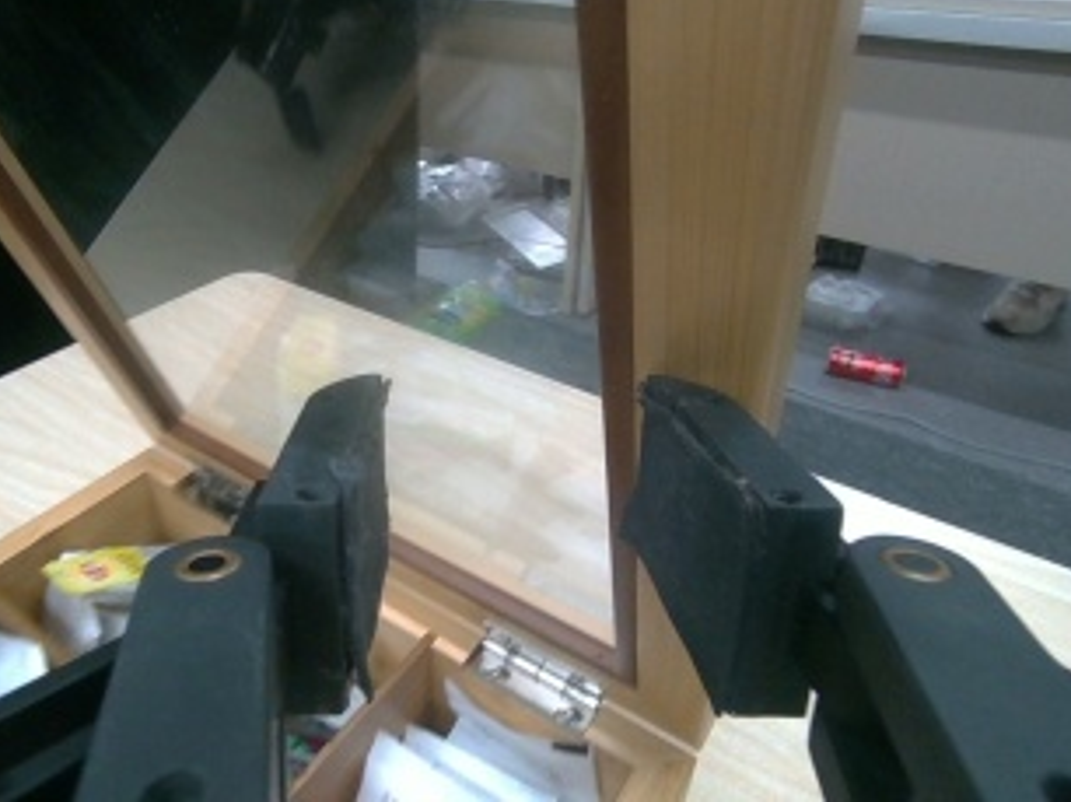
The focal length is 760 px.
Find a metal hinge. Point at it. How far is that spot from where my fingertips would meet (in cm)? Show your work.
Where the fingertips would meet: pixel (503, 426), depth ≈ 11.2 cm
Metal hinge: pixel (561, 691), depth ≈ 21.3 cm
Forward = object depth - fingertip depth = 21.3 - 11.2 = 10.1 cm
Right of the fingertips ≈ 2.4 cm
Down from the fingertips ≈ 8.1 cm
Total distance = √(forward² + right² + down²) = √(10.1² + 2.4² + 8.1²) = 13.2 cm
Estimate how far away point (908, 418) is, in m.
1.484
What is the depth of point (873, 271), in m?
1.995
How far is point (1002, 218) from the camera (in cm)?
128.3
